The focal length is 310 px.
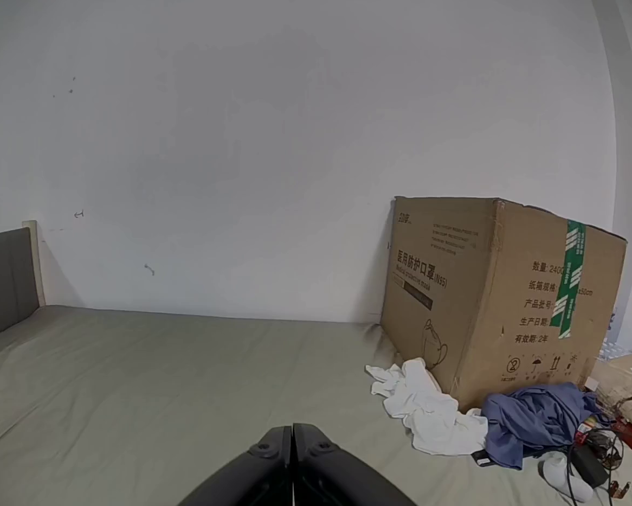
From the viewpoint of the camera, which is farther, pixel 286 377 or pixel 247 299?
pixel 247 299

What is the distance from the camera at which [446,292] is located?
2.297 ft

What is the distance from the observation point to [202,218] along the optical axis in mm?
1074

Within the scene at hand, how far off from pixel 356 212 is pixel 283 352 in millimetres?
564

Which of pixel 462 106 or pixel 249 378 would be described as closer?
pixel 249 378

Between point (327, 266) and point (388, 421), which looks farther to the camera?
point (327, 266)

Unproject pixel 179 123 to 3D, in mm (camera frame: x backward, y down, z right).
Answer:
(-1008, -488, -488)

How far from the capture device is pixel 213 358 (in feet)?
2.57

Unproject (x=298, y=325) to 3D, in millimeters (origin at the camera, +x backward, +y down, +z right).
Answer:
(-1080, 259, -62)

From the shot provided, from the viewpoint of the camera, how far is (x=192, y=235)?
1.08 metres

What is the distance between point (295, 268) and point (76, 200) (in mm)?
950

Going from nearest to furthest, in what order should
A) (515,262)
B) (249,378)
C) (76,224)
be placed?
(515,262), (249,378), (76,224)

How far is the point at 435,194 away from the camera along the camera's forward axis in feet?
3.73

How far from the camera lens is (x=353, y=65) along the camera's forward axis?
1.03 m

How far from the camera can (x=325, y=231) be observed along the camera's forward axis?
1124 millimetres

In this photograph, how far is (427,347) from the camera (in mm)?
760

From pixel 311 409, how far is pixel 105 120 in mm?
1253

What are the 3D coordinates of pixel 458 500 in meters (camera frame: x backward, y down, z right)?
(-0.362, 0.396, 0.247)

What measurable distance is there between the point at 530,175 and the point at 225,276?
1.37m

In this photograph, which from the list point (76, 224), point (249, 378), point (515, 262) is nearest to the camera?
point (515, 262)

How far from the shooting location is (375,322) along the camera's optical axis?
1194mm

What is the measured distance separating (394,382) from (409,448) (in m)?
0.22

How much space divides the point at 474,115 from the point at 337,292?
0.92 metres
